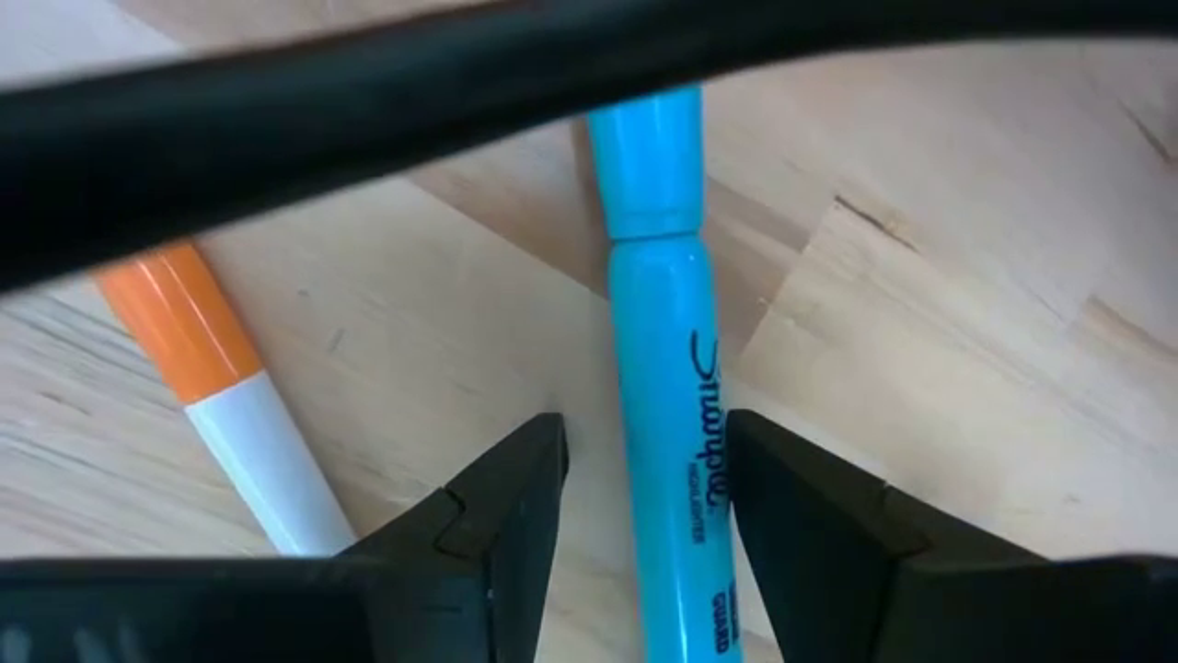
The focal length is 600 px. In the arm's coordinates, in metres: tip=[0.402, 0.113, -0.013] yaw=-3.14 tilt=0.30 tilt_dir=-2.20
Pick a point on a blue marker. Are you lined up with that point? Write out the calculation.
Blue marker: pixel (667, 385)
Spot straight below the gripper: (648, 441)
Error right in the image: about -0.001 m
Error up in the image: about 0.013 m
Image right, in the arm's axes = (cos(yaw), sin(yaw)) = (cos(-3.14), sin(-3.14)) = (-1.000, -0.002)
Image up, in the arm's axes = (-sin(yaw), cos(yaw)) = (0.002, -1.000)
Move = error right * image right + error up * image up = -0.001 * (-1.000, -0.002) + 0.013 * (0.002, -1.000) = (0.001, -0.013) m
New position = tip + move = (0.402, 0.113) + (0.001, -0.013) = (0.403, 0.100) m
Distance to move = sqrt(0.001^2 + (-0.013)^2) = 0.013 m
Lined up (within 0.02 m)? 0.013 < 0.02, so yes
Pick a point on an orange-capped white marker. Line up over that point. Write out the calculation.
Orange-capped white marker: pixel (219, 398)
Spot straight below the gripper: (648, 441)
Error right in the image: about -0.070 m
Error up in the image: about 0.011 m
Image right, in the arm's axes = (cos(yaw), sin(yaw)) = (cos(-3.14), sin(-3.14)) = (-1.000, -0.002)
Image up, in the arm's axes = (-sin(yaw), cos(yaw)) = (0.002, -1.000)
Move = error right * image right + error up * image up = -0.070 * (-1.000, -0.002) + 0.011 * (0.002, -1.000) = (0.070, -0.011) m
New position = tip + move = (0.402, 0.113) + (0.070, -0.011) = (0.472, 0.102) m
Distance to move = sqrt(0.070^2 + (-0.011)^2) = 0.071 m
Lined up before moving (within 0.02 m)? 0.071 >= 0.02, so no
